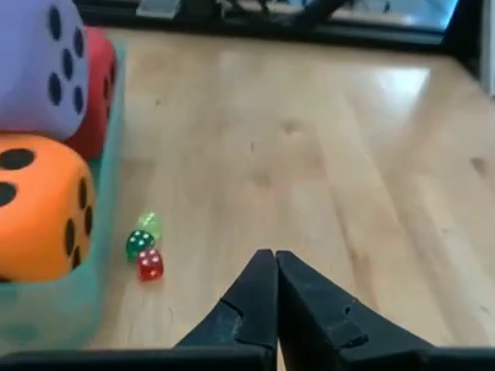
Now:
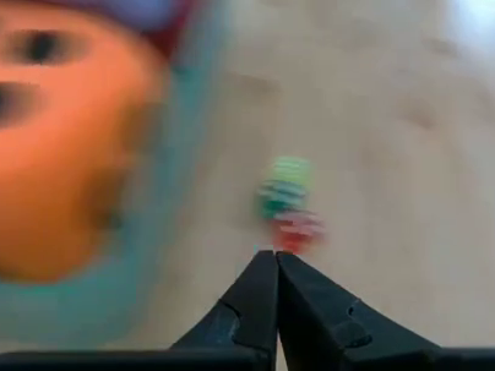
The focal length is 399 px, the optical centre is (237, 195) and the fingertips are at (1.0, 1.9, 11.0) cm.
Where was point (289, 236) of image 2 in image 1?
[145, 268]
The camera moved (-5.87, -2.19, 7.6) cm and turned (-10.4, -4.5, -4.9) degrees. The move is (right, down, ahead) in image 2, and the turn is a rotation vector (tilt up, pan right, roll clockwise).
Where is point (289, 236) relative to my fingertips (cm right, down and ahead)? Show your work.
Match in image 1: (145, 268)
Lens distortion: small
Corrected for the turn = (145, 268) rotated by (10.4, 4.5, 4.9) degrees = (176, 188)
Disparity in x = 176 − 289 = -113 px
Pixels from centre = 176 − 237 = -61 px
Depth = (focal length × move right − pixels from centre × move ahead) / disparity = (399 × (-5.87) − (-61) × 7.6) / (-113) = (-2342.13 − (-463.6)) / (-113) = -1878.53 / (-113) = 16.6 cm
Right of the camera = (x − centre x) × depth / focal length = (289 − 237) × 16.6 / 399 = 2.2 cm
Down from the camera = (y − centre y) × depth / focal length = (236 − 195) × 16.6 / 399 = 1.7 cm
Offset = (right, down, depth) − fingertips = (2.2, 1.7, 16.6) − (1.0, 1.9, 11.0) = (1.2, -0.2, 5.6) cm
Would closing now pinch that exact spot? no
